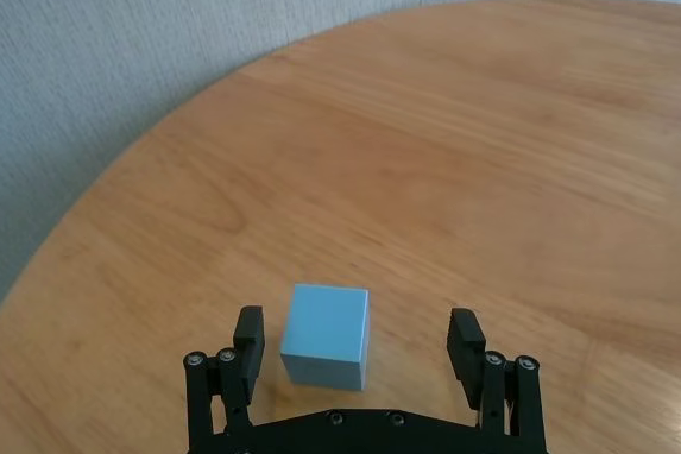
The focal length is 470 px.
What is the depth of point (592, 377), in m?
0.18
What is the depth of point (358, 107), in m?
0.31
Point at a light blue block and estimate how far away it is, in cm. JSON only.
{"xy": [323, 350], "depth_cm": 16.9}
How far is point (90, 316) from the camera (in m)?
0.22
